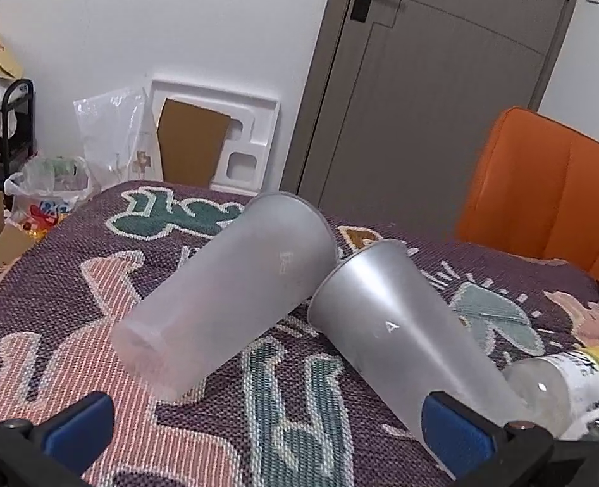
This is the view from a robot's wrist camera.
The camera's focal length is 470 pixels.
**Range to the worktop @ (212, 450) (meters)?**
0.227 meters.

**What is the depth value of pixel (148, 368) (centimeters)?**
23.8 centimeters.

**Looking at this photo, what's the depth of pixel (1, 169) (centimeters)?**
137.3 centimeters.

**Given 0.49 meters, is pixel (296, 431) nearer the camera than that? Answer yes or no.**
Yes.

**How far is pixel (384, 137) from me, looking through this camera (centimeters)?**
162.0 centimeters.

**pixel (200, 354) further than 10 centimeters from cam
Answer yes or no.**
Yes.

